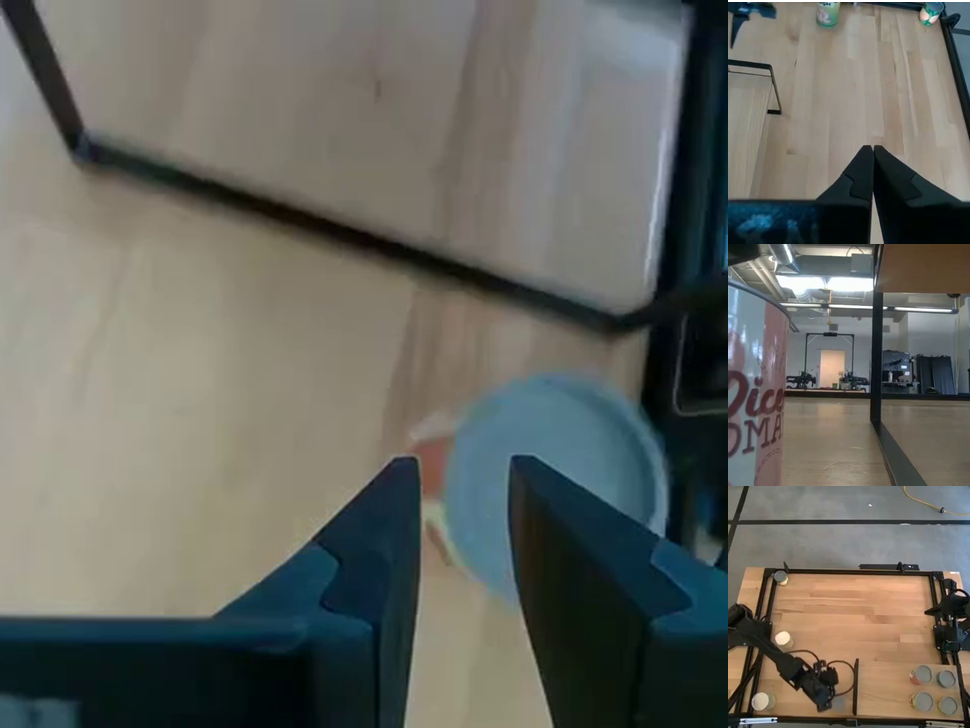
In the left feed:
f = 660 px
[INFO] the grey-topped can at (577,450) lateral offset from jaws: right: 0.04 m
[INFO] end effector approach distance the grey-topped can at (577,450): 0.06 m
